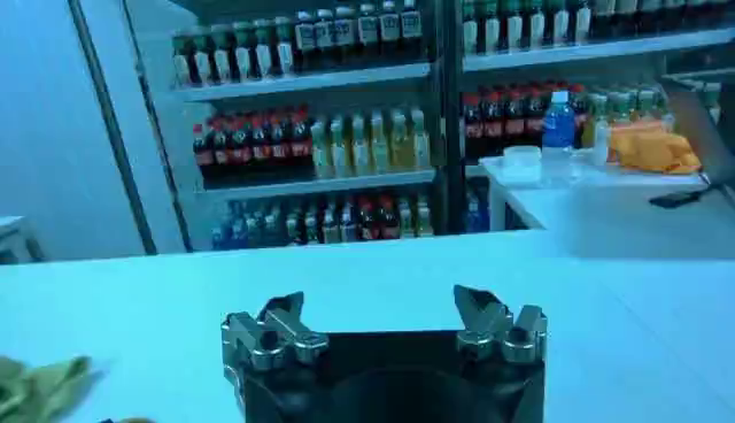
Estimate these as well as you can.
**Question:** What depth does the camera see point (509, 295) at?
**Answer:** About 0.46 metres.

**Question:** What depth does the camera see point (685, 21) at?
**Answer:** About 1.21 metres.

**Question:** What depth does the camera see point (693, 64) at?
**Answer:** About 1.30 metres.

